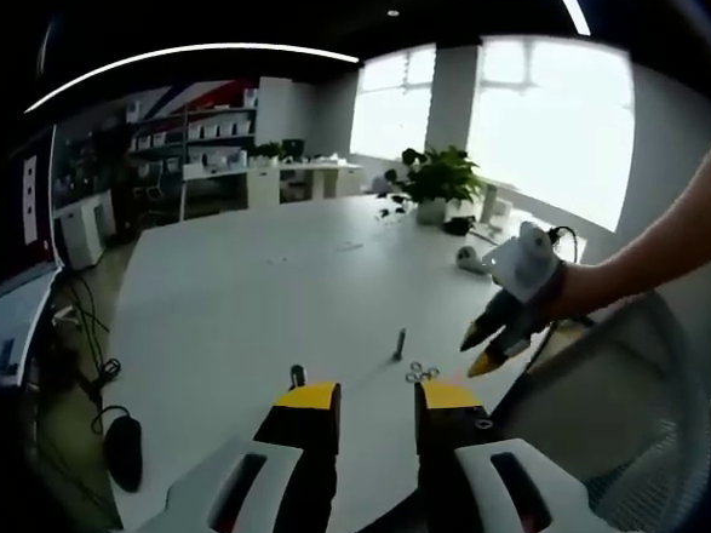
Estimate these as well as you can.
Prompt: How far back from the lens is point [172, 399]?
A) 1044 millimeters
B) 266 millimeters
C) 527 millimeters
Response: B) 266 millimeters

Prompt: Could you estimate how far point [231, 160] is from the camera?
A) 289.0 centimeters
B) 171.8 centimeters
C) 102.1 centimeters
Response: A) 289.0 centimeters

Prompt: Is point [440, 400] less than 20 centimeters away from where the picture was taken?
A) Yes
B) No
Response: A) Yes

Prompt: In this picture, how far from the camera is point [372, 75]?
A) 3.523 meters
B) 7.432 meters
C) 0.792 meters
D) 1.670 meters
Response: A) 3.523 meters

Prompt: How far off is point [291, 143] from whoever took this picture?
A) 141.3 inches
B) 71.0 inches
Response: A) 141.3 inches

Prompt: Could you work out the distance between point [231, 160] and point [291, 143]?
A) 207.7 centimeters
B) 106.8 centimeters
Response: B) 106.8 centimeters

